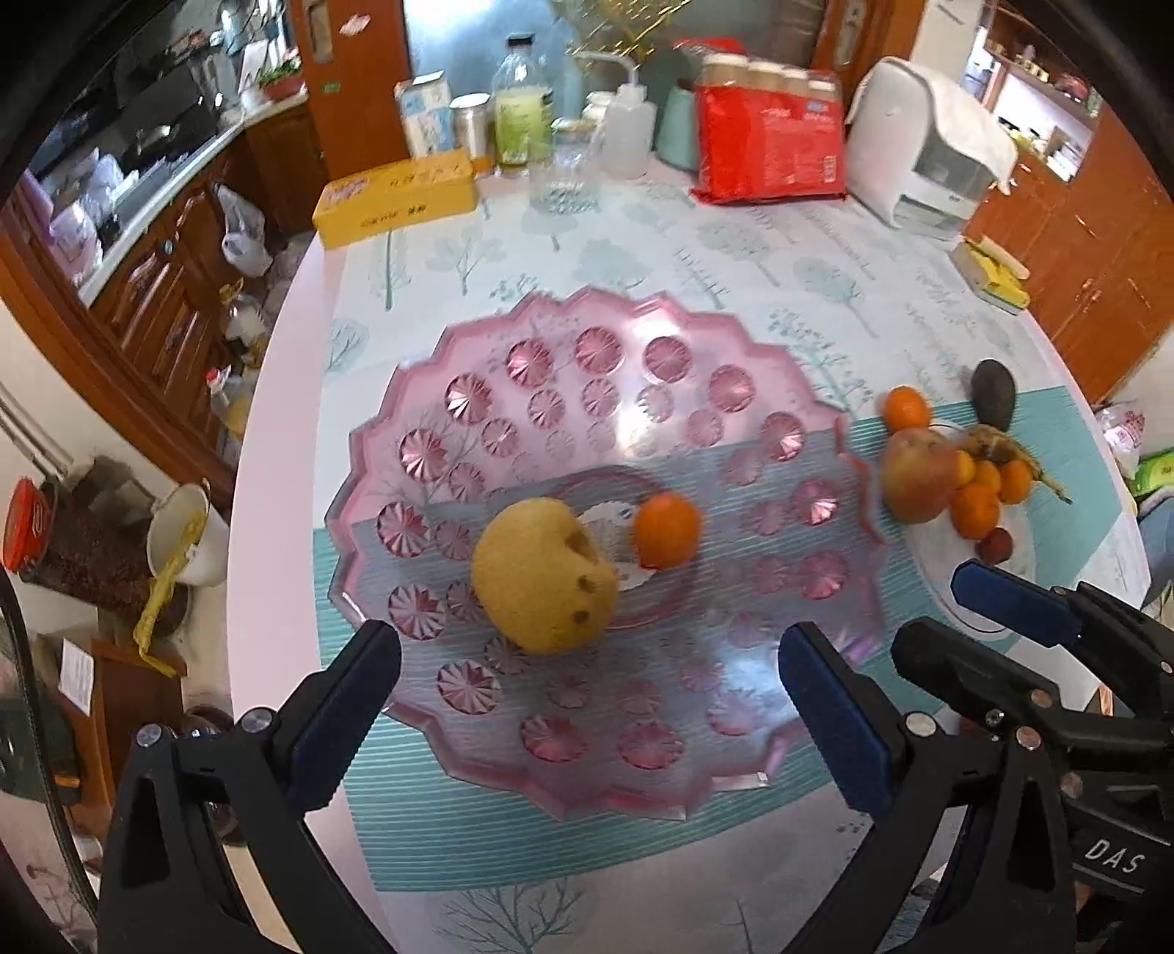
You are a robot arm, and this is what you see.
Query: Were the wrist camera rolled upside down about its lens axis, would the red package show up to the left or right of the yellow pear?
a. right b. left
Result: b.
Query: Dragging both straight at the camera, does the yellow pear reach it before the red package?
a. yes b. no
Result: a.
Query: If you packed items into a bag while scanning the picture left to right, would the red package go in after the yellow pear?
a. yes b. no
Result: a.
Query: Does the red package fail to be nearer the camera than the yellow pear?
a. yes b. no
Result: a.
